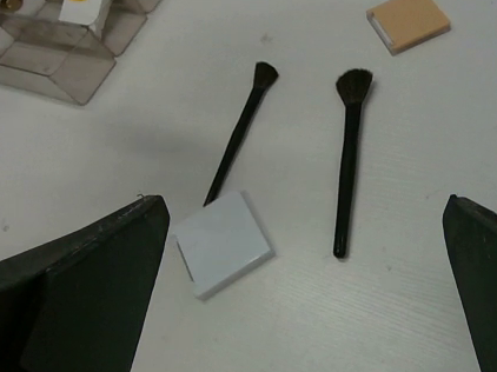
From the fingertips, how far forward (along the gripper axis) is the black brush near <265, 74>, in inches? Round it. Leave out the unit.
12
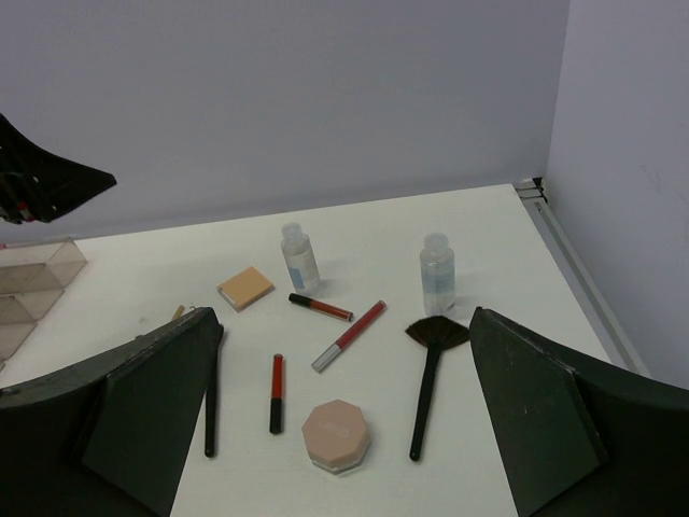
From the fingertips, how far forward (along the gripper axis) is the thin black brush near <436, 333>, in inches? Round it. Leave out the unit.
7
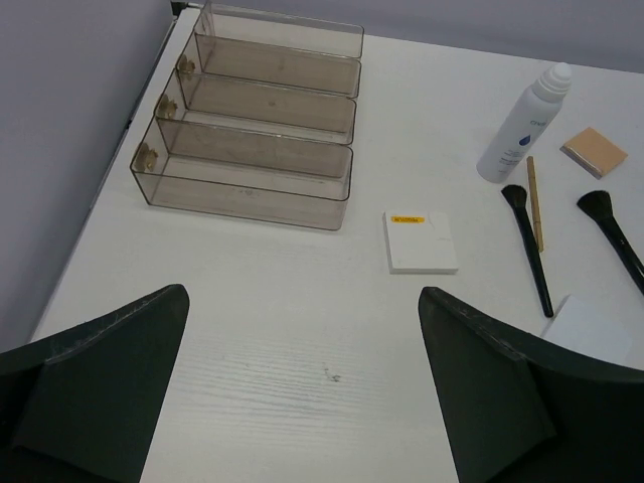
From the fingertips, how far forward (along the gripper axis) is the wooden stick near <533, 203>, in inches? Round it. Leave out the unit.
11
